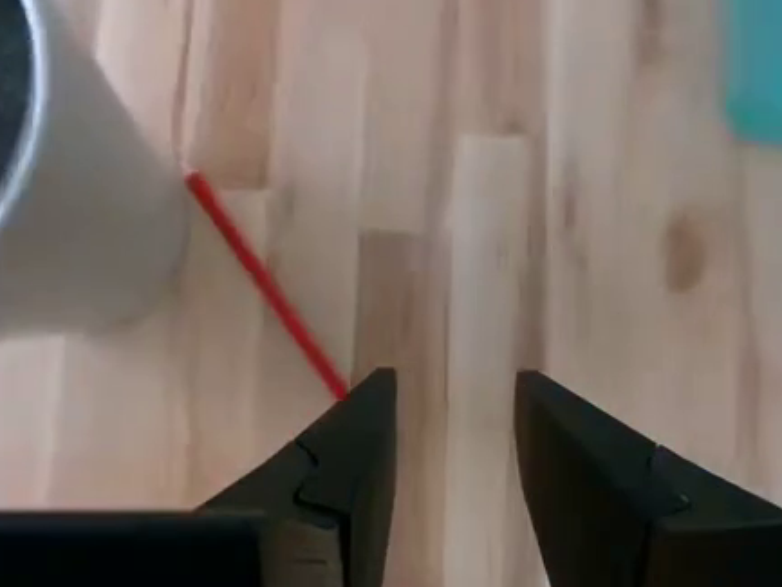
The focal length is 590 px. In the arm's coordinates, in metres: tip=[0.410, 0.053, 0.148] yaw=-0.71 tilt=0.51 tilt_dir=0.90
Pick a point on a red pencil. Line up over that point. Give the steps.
Red pencil: pixel (269, 293)
Spot straight below the gripper: (444, 394)
Gap right in the image ≈ -0.079 m
Gap up in the image ≈ 0.046 m
Image right, in the arm's axes = (cos(yaw), sin(yaw)) = (cos(-0.71), sin(-0.71)) = (0.758, -0.652)
Image up, in the arm's axes = (-sin(yaw), cos(yaw)) = (0.652, 0.758)
Move = gap right * image right + gap up * image up = -0.079 * (0.758, -0.652) + 0.046 * (0.652, 0.758) = (-0.030, 0.086) m
Target = tip + move = (0.410, 0.053) + (-0.030, 0.086) = (0.380, 0.139) m
Length of the move = sqrt((-0.030)^2 + 0.086^2) = 0.091 m
Lined up already (within 0.02 m)? 0.091 >= 0.02, so no
